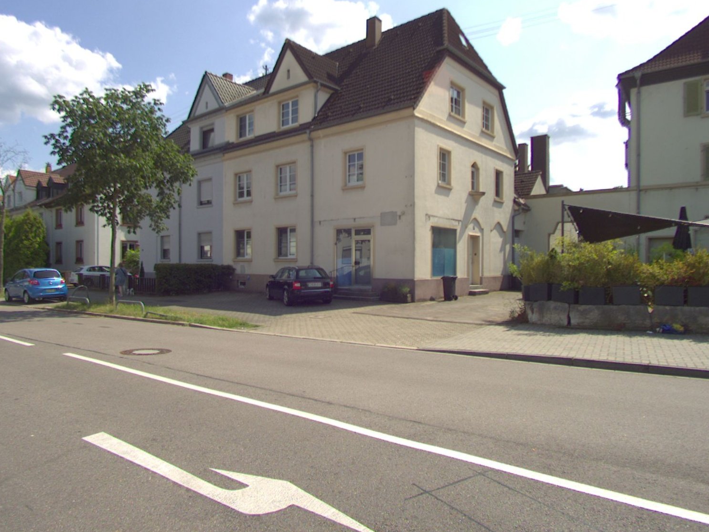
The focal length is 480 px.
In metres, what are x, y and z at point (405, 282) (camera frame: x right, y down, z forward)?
(1.91, 0.61, 18.40)

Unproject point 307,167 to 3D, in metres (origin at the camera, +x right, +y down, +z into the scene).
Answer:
(-2.16, -4.38, 21.58)

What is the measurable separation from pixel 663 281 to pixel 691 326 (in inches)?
40.1

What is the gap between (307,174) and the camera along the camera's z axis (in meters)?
21.6

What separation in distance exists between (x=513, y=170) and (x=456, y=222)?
756 cm

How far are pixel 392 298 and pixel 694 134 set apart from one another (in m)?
16.9

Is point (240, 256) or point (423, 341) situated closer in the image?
point (423, 341)

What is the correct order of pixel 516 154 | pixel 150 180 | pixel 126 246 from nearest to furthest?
pixel 150 180 → pixel 516 154 → pixel 126 246

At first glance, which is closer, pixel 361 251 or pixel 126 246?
pixel 361 251

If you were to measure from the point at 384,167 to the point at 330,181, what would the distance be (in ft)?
9.26

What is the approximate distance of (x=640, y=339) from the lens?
979 centimetres

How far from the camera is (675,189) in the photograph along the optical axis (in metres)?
24.0

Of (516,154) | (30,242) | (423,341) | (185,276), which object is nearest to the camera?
(423,341)

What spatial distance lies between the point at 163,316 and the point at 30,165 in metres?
15.0

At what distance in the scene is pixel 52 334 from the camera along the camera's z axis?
34.1 ft

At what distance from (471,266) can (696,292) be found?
490 inches

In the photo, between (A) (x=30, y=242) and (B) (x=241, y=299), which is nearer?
(B) (x=241, y=299)

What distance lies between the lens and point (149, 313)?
15.2 metres

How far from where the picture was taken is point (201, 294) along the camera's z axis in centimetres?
2435

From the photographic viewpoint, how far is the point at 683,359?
7683mm

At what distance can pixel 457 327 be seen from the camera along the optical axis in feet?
40.4

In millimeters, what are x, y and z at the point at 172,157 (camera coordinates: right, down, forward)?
(-6753, -3899, 17087)

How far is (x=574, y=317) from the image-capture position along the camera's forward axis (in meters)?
11.6
